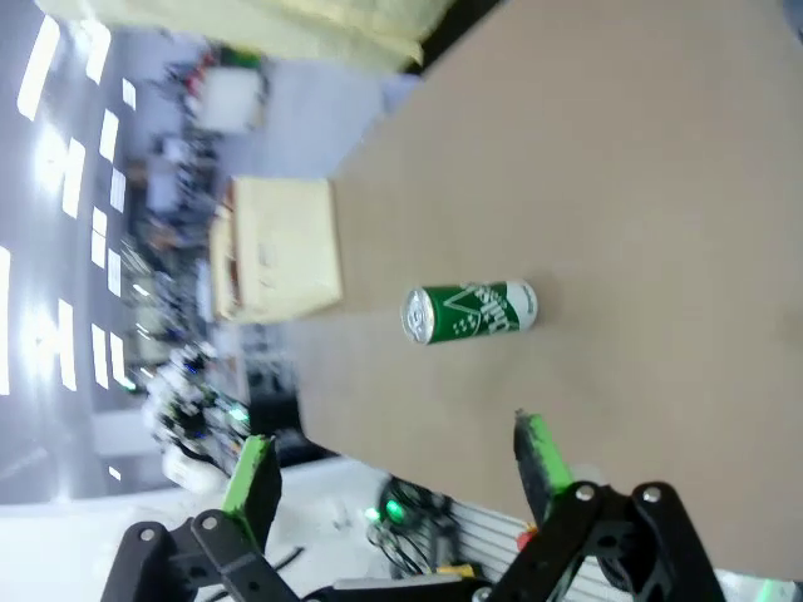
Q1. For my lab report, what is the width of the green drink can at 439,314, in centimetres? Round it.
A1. The true width of the green drink can at 439,314 is 5 centimetres.

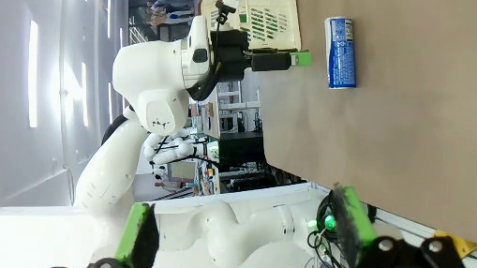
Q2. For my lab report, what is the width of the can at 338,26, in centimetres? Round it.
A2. The true width of the can at 338,26 is 5 centimetres.

